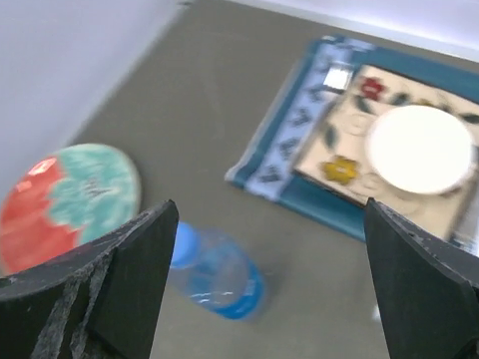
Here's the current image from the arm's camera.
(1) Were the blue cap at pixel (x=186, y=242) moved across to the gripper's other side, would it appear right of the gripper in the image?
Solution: yes
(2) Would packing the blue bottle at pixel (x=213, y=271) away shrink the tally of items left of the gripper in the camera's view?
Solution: yes
